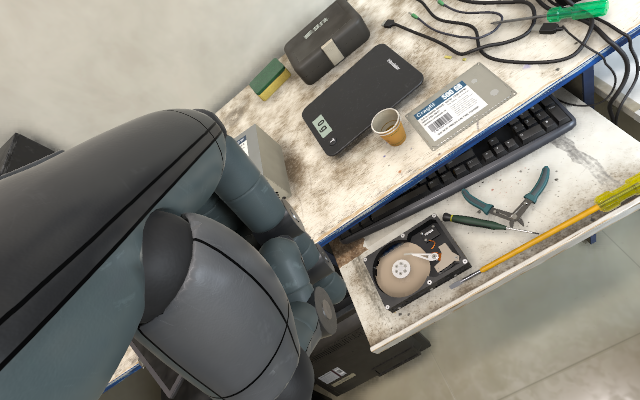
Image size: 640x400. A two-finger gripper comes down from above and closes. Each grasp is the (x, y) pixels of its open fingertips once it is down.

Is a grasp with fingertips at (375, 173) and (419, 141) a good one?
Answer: No

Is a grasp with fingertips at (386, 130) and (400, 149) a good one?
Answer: Yes

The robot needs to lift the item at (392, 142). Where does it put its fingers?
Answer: [[380, 150], [413, 127]]

